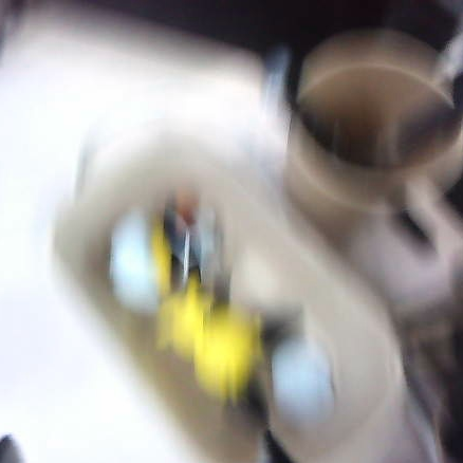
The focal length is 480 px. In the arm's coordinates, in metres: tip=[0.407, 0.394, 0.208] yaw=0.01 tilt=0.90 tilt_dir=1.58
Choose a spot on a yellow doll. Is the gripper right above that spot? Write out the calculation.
Yellow doll: at (209, 334)
Going straight down, the gripper lands at: (173, 433)
Gap right in the image ≈ 0.018 m
Gap up in the image ≈ 0.047 m
Image right, in the arm's axes = (cos(yaw), sin(yaw)) = (cos(0.01), sin(0.01)) = (1.000, 0.010)
Image up, in the arm's axes = (-sin(yaw), cos(yaw)) = (-0.010, 1.000)
Move = gap right × image right + gap up × image up = 0.018 × (1.000, 0.010) + 0.047 × (-0.010, 1.000) = (0.018, 0.047) m
Goal = tip + move = (0.407, 0.394) + (0.018, 0.047) = (0.425, 0.441) m
Length of the move = √(0.018² + 0.047²) = 0.050 m
Lined up (within 0.02 m)? 0.050 ≥ 0.02, so no
